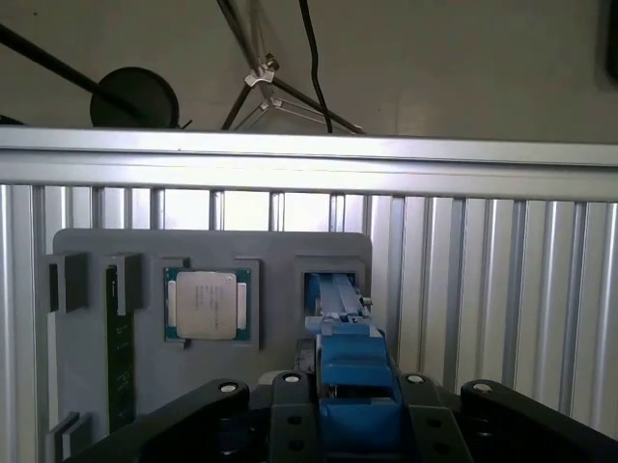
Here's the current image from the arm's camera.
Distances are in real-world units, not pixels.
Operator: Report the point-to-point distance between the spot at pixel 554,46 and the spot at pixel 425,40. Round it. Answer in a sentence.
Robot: The distance is about 0.36 metres.
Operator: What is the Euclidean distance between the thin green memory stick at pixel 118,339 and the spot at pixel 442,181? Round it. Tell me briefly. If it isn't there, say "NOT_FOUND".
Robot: Close to 0.23 metres.
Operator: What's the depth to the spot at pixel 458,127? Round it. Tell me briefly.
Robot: Looks like 1.06 metres.
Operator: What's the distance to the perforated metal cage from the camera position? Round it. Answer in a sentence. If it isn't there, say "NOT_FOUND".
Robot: NOT_FOUND
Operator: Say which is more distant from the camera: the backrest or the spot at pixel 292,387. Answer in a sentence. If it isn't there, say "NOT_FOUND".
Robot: NOT_FOUND
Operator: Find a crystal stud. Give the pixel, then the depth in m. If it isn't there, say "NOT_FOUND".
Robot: NOT_FOUND
